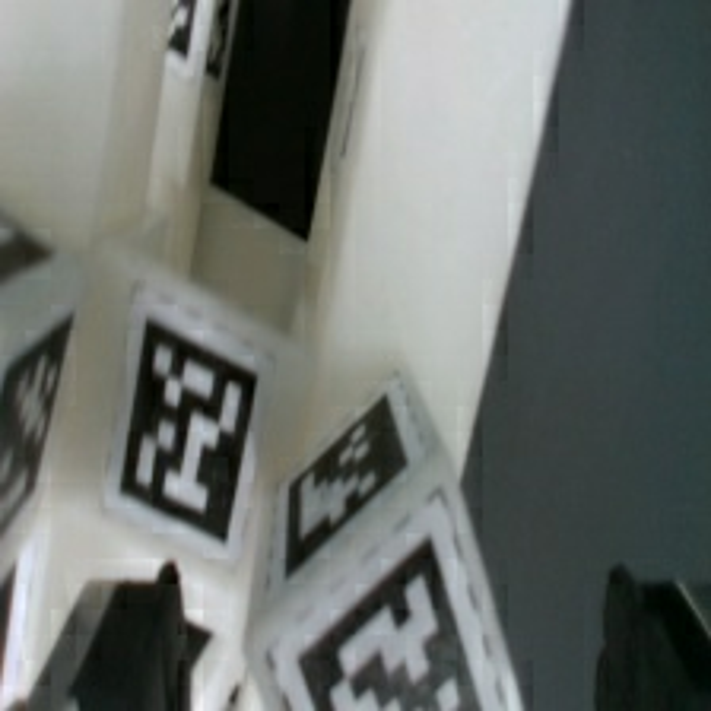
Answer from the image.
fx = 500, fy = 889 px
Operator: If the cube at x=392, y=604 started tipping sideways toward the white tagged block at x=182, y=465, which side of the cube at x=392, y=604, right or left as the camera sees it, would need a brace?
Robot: left
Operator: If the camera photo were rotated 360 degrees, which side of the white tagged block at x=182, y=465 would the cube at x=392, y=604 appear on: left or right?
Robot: right
